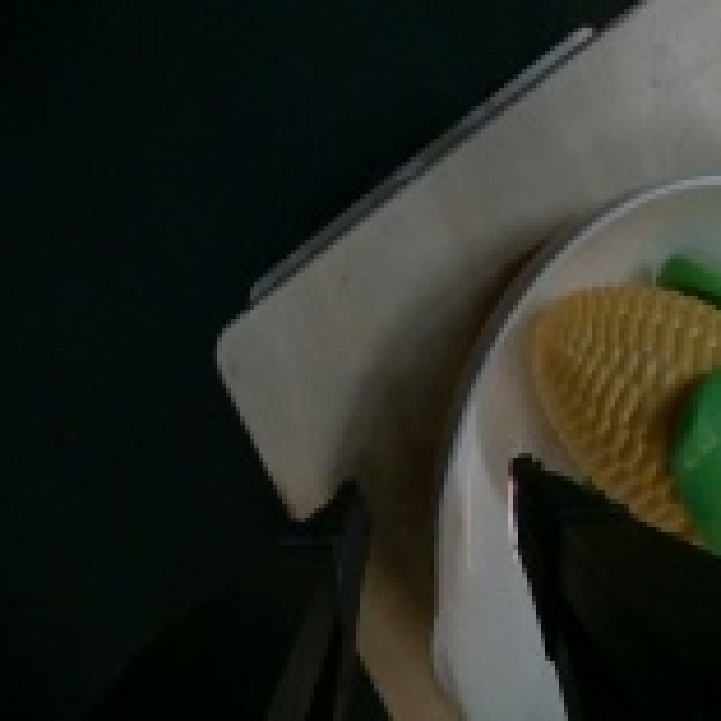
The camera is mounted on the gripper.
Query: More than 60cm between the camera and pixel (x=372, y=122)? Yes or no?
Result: no
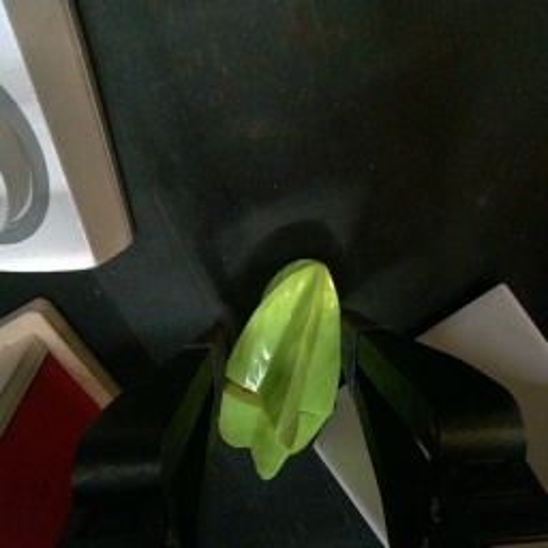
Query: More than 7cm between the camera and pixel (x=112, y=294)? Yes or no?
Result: yes
